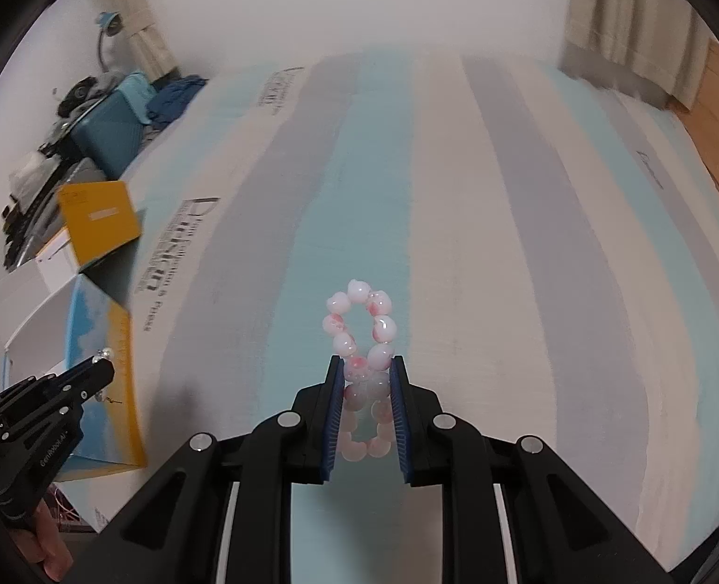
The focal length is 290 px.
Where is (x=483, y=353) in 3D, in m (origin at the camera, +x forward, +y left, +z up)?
(0.261, -0.121, -0.060)

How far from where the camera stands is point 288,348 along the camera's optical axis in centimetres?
29.0

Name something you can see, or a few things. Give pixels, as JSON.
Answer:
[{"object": "pink bracelet", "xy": [360, 327]}]

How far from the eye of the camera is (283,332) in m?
0.300

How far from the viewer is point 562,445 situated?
19.9 cm

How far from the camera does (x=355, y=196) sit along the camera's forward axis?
1.311 feet

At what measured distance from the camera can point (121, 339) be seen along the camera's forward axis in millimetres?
298

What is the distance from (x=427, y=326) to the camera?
284mm

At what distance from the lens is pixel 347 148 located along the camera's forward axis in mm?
470

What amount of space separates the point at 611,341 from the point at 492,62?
869mm

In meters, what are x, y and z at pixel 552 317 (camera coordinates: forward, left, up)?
(0.268, -0.214, -0.028)

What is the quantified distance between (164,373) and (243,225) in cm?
23.7

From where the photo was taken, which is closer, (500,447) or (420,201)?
(500,447)

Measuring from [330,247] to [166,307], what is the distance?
9.65 inches

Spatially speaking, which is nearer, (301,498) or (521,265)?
(301,498)

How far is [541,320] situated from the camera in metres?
0.269

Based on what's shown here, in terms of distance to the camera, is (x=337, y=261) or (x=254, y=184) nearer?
(x=337, y=261)

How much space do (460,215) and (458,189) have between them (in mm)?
57
